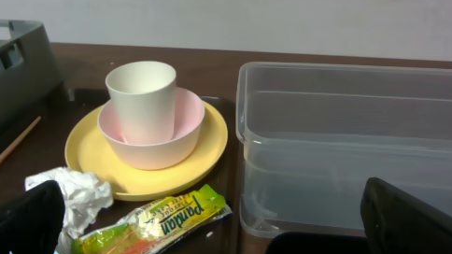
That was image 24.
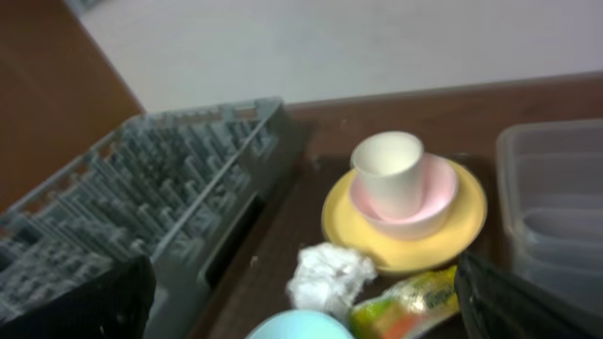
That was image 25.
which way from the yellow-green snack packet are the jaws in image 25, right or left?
left
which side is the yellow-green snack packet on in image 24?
left
